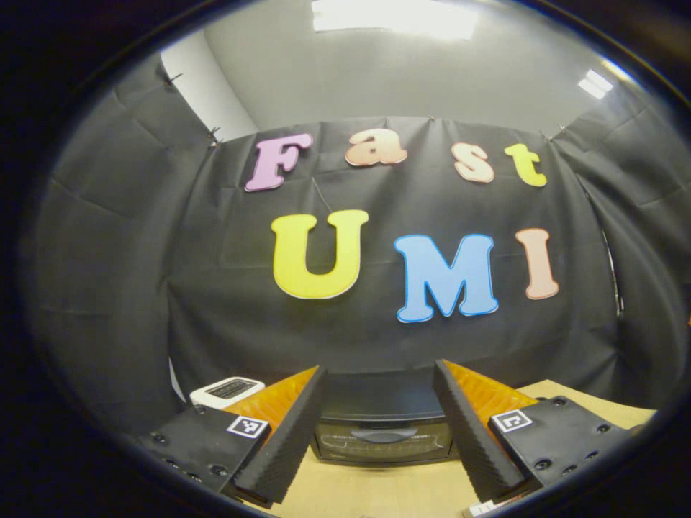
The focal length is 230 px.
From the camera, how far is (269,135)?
3.290 ft

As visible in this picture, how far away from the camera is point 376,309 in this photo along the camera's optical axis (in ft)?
2.332

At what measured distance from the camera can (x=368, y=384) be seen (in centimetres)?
64.6

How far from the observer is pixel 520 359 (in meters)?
0.586

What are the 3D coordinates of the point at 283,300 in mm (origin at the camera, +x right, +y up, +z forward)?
(-213, -157, 748)

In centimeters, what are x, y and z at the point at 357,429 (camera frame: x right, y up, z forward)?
(0.8, -34.8, 30.7)

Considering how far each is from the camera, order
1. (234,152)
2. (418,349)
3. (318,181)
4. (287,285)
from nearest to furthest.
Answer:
(418,349) → (287,285) → (318,181) → (234,152)

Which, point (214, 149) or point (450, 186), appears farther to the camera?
point (214, 149)

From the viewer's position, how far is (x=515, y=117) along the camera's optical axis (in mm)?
1292

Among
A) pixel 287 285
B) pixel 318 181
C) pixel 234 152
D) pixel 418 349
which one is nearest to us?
pixel 418 349

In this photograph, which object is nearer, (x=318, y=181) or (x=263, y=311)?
(x=263, y=311)

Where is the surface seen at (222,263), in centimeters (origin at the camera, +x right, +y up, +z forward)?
(-48.3, -1.7, 80.5)

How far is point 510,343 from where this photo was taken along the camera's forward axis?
0.609 metres

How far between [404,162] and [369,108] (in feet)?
5.051

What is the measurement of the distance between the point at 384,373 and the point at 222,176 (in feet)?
3.860

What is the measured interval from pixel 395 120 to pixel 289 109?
1.567m

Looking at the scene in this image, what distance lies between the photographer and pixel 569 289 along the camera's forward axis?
612mm

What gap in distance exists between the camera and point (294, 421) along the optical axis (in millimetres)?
79

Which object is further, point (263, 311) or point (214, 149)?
point (214, 149)

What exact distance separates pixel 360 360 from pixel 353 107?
2346 millimetres

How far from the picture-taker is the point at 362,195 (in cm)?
82.8

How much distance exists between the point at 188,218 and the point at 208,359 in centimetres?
68.6

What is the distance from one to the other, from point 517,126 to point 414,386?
8.249 ft
